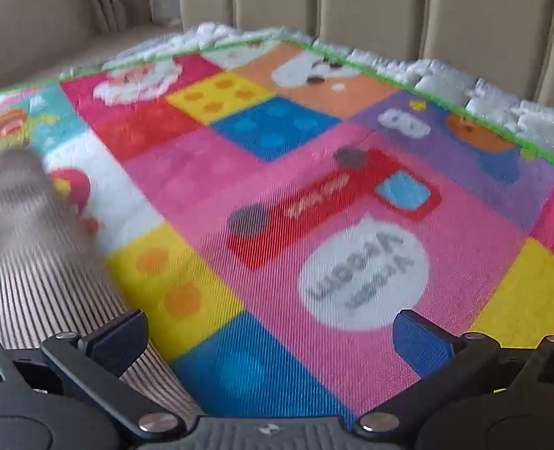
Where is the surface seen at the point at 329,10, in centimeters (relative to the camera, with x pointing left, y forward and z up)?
(-8.7, 54.2, 35.1)

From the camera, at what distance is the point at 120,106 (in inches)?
15.94

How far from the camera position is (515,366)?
0.249 feet

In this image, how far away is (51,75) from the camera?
0.947 meters

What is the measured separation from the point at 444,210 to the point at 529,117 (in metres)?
0.271

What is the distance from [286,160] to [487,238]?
0.548 ft

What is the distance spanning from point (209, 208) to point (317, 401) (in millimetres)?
155

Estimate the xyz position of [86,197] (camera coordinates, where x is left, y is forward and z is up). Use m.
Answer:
(0.159, 0.286, 0.023)

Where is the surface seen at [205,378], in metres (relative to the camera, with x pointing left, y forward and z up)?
(0.036, 0.178, -0.078)

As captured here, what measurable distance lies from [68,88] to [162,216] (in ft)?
1.137

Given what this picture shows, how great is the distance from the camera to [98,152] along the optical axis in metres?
0.334

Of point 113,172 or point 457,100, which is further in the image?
point 457,100

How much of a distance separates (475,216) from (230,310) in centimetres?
18.4

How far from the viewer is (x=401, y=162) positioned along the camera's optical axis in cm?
29.2

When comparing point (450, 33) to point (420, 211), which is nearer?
point (420, 211)

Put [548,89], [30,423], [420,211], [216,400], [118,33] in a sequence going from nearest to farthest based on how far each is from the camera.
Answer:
[30,423]
[216,400]
[420,211]
[548,89]
[118,33]

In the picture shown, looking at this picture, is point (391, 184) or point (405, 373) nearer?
point (405, 373)

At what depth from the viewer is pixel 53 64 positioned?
3.371 ft

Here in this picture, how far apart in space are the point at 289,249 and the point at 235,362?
0.080 m

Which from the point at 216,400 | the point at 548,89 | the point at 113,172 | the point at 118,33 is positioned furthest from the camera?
the point at 118,33

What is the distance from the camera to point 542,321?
18.6cm

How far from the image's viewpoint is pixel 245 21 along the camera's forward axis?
0.646 m

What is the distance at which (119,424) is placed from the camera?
0.058m
